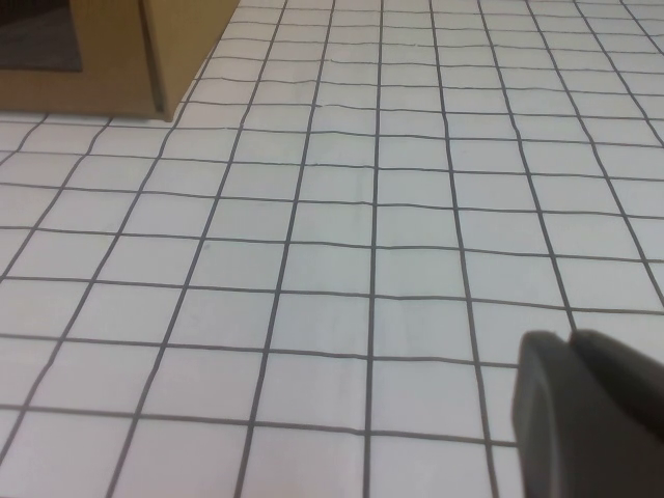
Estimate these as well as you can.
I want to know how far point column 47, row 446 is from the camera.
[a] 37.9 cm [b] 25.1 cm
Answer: b
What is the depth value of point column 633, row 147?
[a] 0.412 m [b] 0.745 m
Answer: a
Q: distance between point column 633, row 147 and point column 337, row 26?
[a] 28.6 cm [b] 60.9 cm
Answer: a
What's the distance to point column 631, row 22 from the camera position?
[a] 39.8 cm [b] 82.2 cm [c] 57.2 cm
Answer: c
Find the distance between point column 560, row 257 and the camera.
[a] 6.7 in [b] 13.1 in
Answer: b
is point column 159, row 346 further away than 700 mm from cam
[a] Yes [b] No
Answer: b
